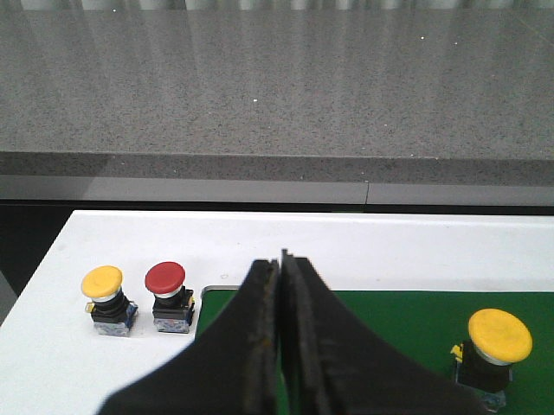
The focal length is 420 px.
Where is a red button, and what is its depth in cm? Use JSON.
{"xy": [166, 276], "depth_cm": 41.9}
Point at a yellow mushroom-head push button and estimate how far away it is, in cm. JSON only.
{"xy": [112, 311], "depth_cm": 42.9}
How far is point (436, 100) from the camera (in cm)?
64.2
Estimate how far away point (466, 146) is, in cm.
54.3
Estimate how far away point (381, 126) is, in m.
0.586
